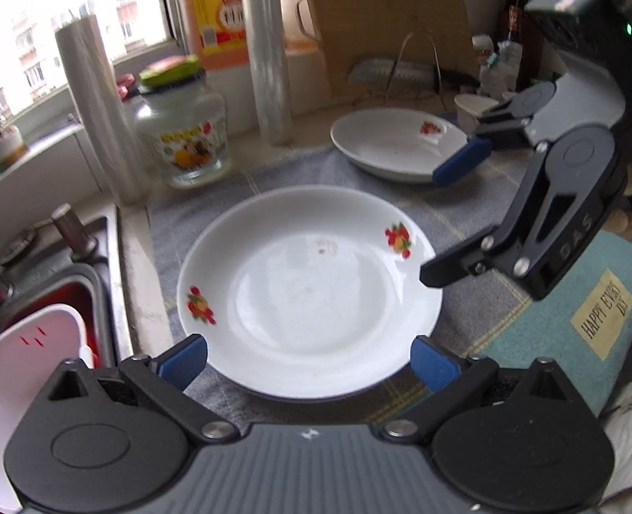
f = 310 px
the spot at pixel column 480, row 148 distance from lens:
19.6 centimeters
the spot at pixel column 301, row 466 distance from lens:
4.6 centimeters
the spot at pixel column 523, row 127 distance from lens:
14.5 centimeters
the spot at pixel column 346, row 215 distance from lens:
26.4 centimeters
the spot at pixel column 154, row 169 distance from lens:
38.4 centimeters
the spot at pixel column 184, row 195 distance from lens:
34.0 centimeters
